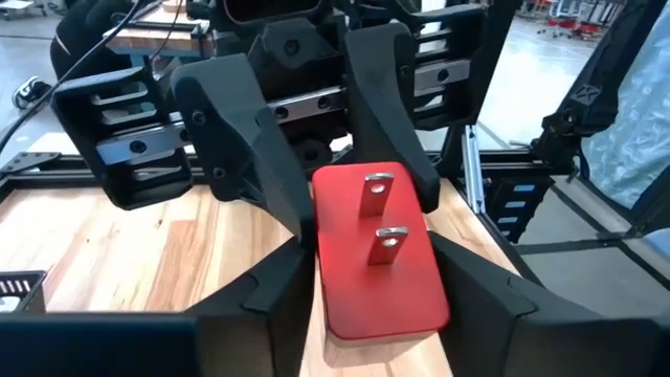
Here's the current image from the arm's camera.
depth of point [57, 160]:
23.1 inches
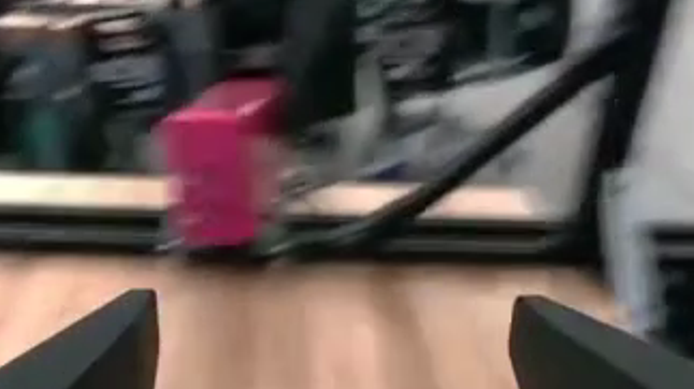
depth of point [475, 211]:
31.1 inches
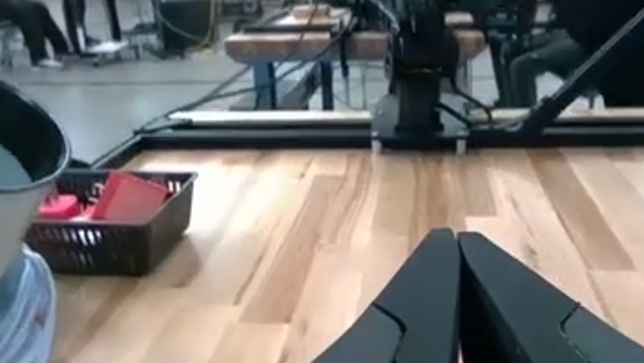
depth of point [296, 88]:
88.4 inches
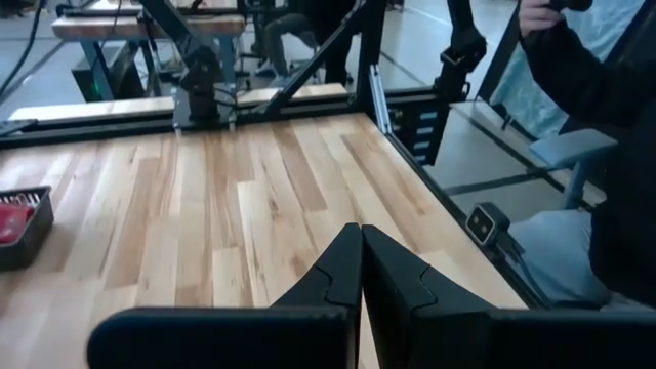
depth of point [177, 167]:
23.3 inches
